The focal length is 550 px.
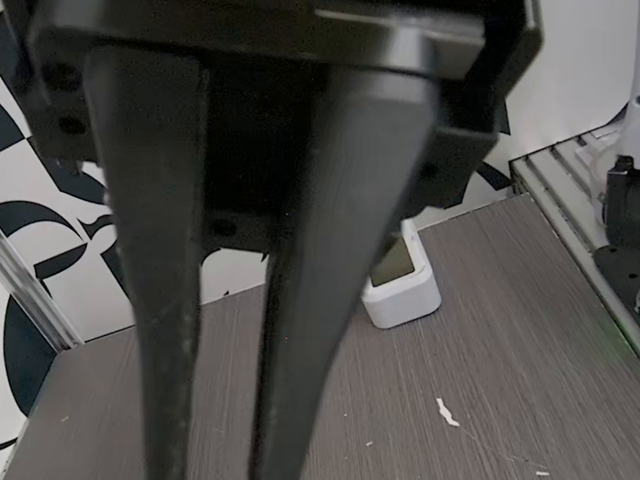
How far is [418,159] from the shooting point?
0.347 feet

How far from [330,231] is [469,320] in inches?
20.32

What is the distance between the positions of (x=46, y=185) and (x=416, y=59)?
76.7 cm

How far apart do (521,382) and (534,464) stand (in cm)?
7.8

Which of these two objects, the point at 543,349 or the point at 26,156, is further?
the point at 26,156

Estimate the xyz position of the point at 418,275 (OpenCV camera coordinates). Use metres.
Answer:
(0.096, 0.038, 0.603)

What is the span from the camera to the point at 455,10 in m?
0.124

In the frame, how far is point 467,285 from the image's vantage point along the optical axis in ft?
2.070

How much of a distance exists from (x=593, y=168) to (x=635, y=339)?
254 mm

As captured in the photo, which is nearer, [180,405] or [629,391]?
[180,405]

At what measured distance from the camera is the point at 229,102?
0.113m

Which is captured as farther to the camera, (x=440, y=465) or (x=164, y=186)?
(x=440, y=465)

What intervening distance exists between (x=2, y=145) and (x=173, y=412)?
78.4 cm

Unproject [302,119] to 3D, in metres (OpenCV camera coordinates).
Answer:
(-0.005, -0.023, 0.119)

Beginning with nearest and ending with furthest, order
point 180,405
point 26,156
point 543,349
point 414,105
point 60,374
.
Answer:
point 180,405, point 414,105, point 543,349, point 26,156, point 60,374

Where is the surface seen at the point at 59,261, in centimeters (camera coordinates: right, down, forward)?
(-41.8, 2.9, 82.3)

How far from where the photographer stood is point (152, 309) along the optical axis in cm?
8.8

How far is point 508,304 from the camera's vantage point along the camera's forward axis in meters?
0.589

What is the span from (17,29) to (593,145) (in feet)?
2.475

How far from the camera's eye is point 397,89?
10.9 cm

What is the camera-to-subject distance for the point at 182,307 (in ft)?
0.293

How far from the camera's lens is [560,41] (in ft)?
2.377

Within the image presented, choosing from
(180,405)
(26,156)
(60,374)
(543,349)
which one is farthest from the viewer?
(60,374)
